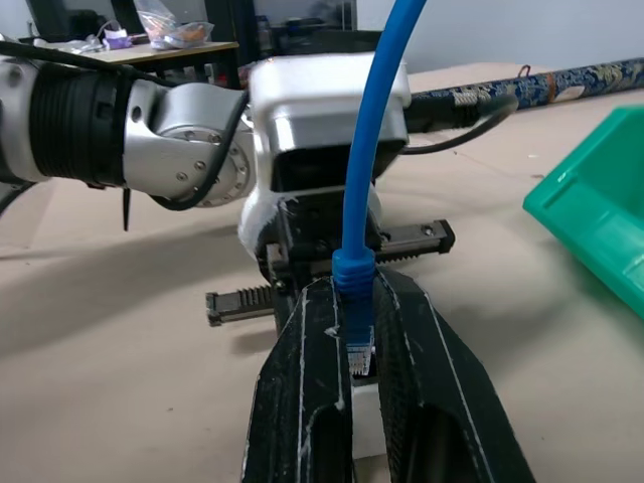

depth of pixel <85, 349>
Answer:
18.2 centimeters
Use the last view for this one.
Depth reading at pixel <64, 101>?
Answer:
19.3 centimeters
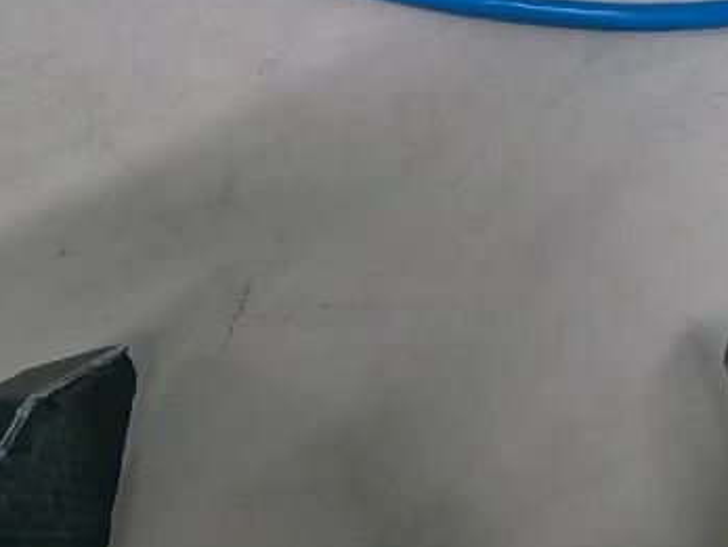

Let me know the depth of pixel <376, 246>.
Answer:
12.0 centimeters
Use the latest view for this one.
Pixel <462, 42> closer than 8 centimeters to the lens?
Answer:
no
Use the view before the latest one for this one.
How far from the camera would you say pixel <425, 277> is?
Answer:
20.7 centimeters
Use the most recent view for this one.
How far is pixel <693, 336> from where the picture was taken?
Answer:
11.1 centimeters
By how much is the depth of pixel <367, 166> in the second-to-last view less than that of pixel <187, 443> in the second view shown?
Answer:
2.1 centimeters
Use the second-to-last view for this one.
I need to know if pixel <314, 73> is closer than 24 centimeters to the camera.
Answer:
yes
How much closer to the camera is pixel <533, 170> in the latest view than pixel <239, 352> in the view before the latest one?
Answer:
4.4 centimeters
